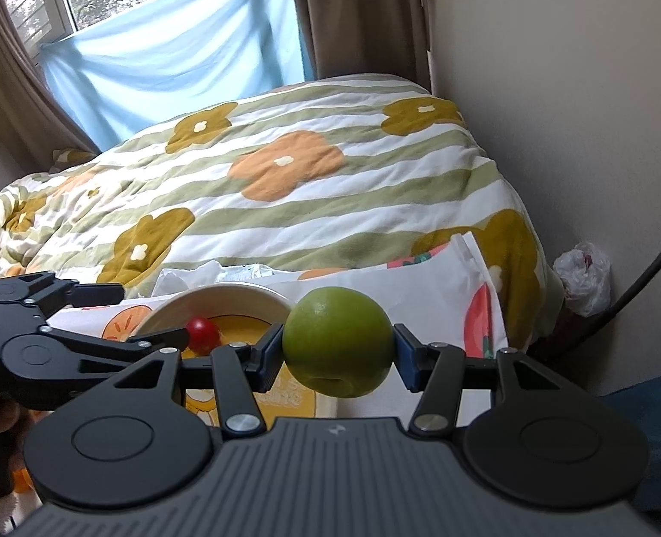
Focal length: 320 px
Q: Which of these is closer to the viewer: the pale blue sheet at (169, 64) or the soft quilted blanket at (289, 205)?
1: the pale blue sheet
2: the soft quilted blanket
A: 2
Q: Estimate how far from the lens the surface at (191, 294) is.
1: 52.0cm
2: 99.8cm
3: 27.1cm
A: 3
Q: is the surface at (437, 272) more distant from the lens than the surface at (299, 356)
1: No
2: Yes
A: 2
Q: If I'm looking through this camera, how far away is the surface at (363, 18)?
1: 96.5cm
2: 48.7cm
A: 1
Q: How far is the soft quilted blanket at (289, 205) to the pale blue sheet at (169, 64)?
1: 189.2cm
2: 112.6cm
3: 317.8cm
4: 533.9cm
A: 2
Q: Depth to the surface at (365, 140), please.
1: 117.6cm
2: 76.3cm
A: 2
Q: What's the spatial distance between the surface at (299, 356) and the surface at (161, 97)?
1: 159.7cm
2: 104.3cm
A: 1
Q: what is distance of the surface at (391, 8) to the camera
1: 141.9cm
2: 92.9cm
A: 2
